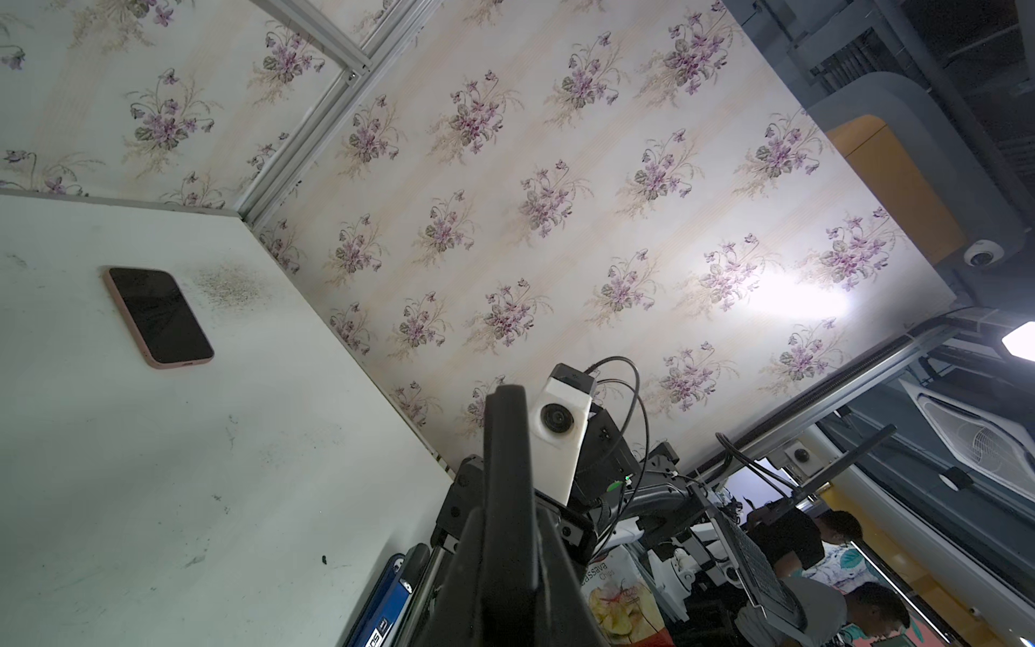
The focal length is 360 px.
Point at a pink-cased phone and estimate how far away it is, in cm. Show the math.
Position in the image: (159, 317)
Opposite edges: (131, 267), (185, 366)
Span in the image = √((185 − 131)² + (366 − 267)²) = 113 px
True span ≈ 15.6 cm
Depth = focal length × true span / span in the image = 360 × 15.6 / 113 = 49.7 cm
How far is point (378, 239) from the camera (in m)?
0.810
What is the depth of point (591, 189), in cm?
73.6
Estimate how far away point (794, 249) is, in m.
0.697
